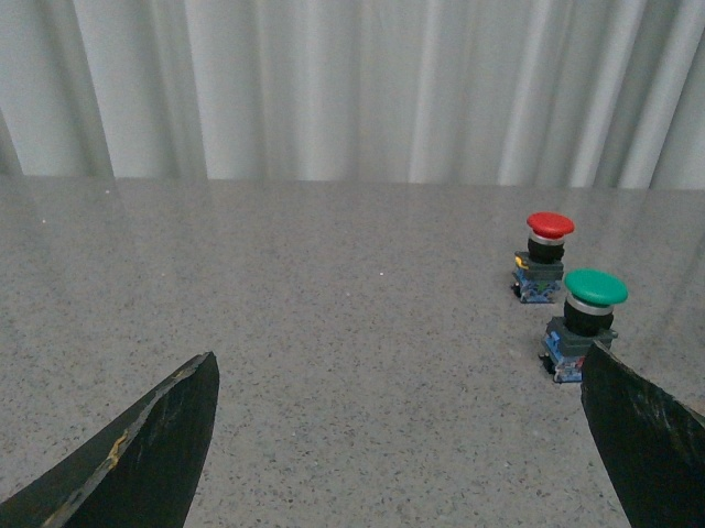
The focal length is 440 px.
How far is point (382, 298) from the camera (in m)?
0.404
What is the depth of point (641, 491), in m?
0.081
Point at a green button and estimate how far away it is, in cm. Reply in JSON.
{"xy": [593, 286], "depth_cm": 28.3}
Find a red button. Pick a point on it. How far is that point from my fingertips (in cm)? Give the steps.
Where the fingertips would meet: pixel (396, 350), depth ≈ 10.2 cm
Red button: pixel (546, 224), depth ≈ 36.8 cm
Ahead = object depth - fingertip depth = 36.8 - 10.2 = 26.6 cm
Right of the fingertips ≈ 15.3 cm
Down from the fingertips ≈ -5.7 cm
Total distance = √(ahead² + right² + down²) = √(26.6² + 15.3² + (-5.7)²) = 31.2 cm
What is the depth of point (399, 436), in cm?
26.8
